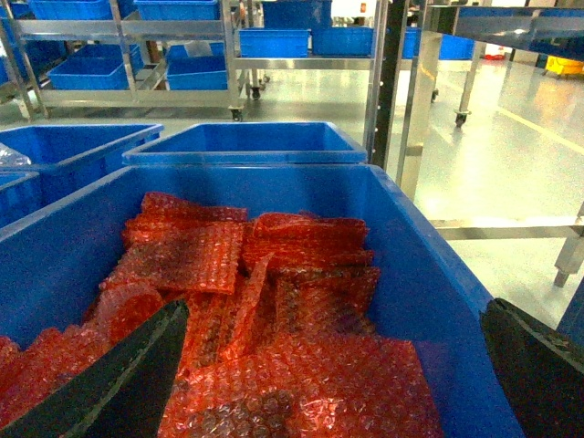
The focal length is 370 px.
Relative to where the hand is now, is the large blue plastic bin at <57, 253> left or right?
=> Left
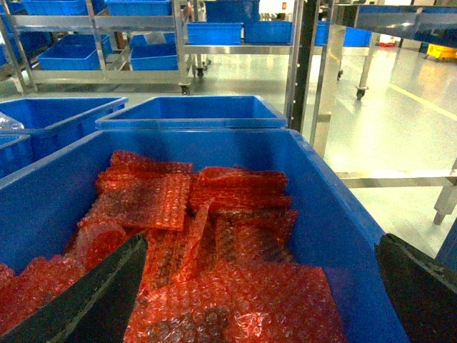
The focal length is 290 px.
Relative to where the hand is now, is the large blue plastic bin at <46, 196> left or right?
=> Left
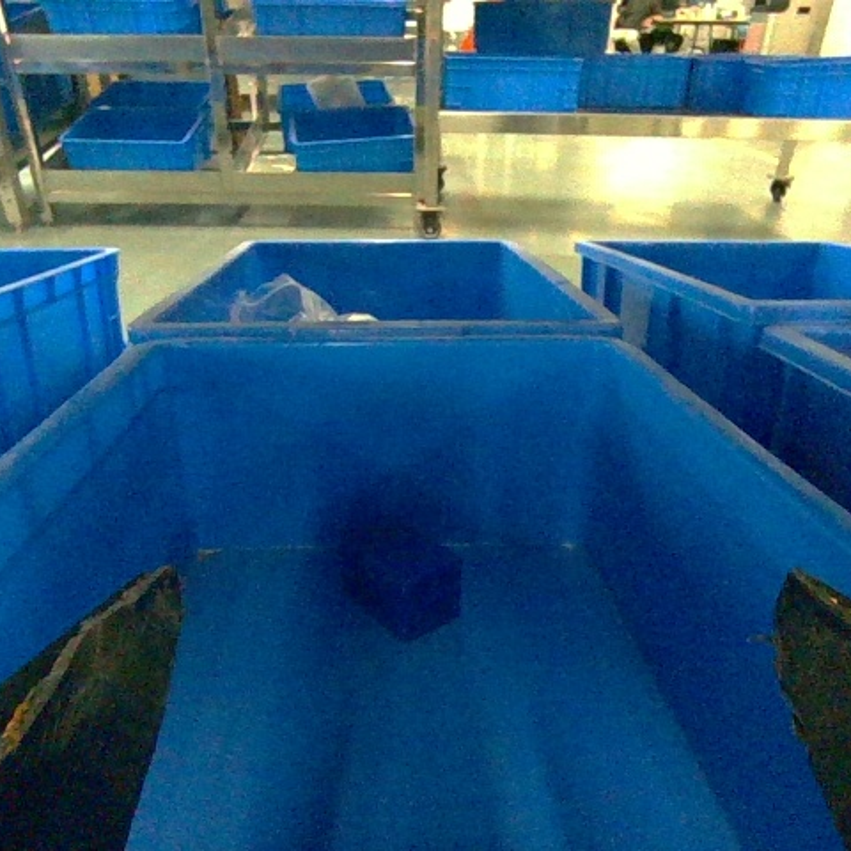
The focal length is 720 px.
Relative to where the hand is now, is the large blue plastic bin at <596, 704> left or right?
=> Right
